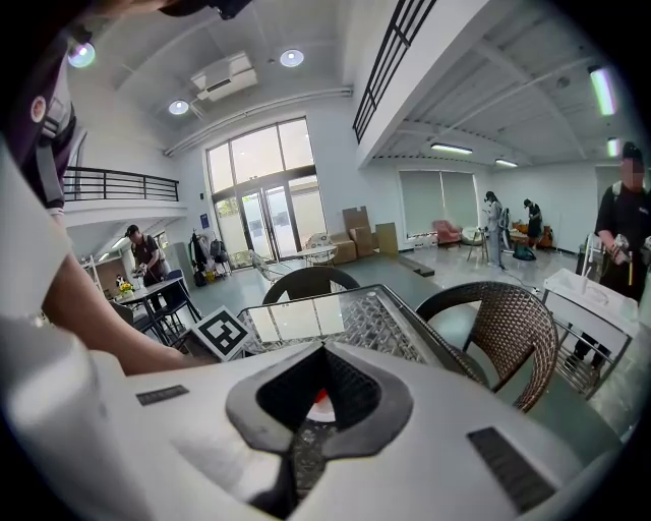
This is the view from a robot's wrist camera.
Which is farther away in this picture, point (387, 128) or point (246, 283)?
point (246, 283)
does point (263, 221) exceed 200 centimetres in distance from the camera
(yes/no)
yes
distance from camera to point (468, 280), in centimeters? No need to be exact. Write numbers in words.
one hundred ninety-three centimetres
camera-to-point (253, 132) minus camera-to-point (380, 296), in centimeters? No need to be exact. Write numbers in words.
two hundred seventy-eight centimetres
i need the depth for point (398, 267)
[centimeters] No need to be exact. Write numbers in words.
two hundred forty-eight centimetres
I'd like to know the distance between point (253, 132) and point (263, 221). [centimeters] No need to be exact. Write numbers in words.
two hundred sixty-five centimetres
